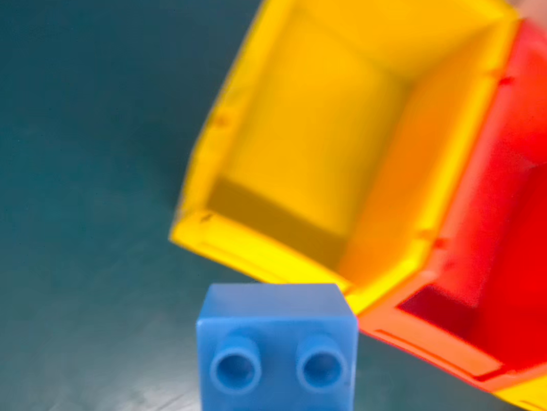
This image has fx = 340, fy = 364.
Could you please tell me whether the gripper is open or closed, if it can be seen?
The gripper's fingers aren't visible.

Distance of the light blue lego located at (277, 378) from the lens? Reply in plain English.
The camera is 6.7 cm from the light blue lego located at (277, 378).

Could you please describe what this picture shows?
A blue toy building block is in front of empty yellow and red plastic bins on a dark teal surface.

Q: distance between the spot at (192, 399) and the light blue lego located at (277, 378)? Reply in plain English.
18.7 cm or so.

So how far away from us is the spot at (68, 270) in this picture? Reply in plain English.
Its depth is about 21.1 cm.

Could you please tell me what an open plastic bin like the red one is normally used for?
Storing and sorting small items.

